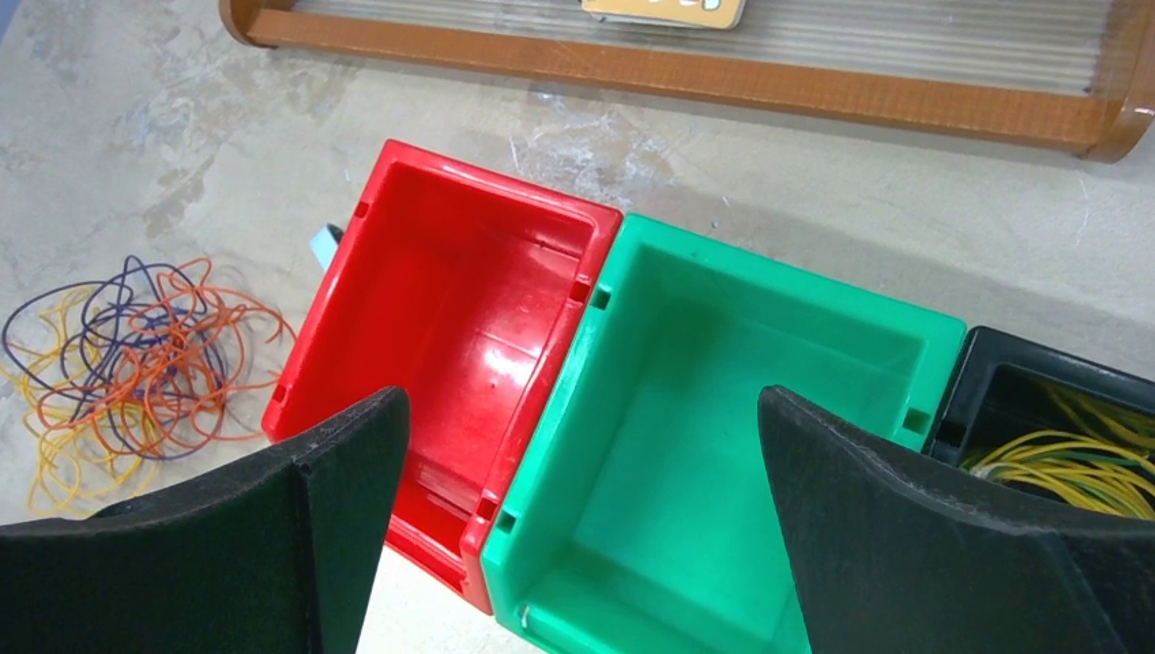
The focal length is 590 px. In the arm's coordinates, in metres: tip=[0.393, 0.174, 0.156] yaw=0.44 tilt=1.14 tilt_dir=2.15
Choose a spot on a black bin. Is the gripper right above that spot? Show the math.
Black bin: pixel (1049, 409)
Spot straight below the gripper: (677, 432)
Error right in the image ≈ 0.136 m
Error up in the image ≈ 0.001 m
Image right, in the arm's axes = (cos(yaw), sin(yaw)) = (cos(0.44), sin(0.44)) = (0.905, 0.426)
Image up, in the arm's axes = (-sin(yaw), cos(yaw)) = (-0.426, 0.905)
Move = error right × image right + error up × image up = 0.136 × (0.905, 0.426) + 0.001 × (-0.426, 0.905) = (0.123, 0.059) m
New position = tip + move = (0.393, 0.174) + (0.123, 0.059) = (0.516, 0.233) m
Distance to move = √(0.123² + 0.059²) = 0.136 m
Lined up (within 0.02 m)? 0.136 ≥ 0.02, so no
